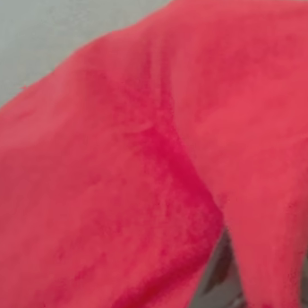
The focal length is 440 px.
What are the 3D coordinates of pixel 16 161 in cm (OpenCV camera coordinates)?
(-3.9, 0.3, 14.8)

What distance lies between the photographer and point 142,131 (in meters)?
0.134

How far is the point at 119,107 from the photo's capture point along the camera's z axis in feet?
0.461

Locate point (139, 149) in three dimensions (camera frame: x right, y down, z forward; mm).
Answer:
(-4, -1, 132)

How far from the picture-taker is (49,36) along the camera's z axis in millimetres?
310

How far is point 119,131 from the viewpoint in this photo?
13.7cm

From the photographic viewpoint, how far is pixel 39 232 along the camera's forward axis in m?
0.134

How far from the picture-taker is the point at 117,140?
13.6 centimetres

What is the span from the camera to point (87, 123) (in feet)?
0.464

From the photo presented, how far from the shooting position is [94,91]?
146 mm

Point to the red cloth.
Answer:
(87, 236)
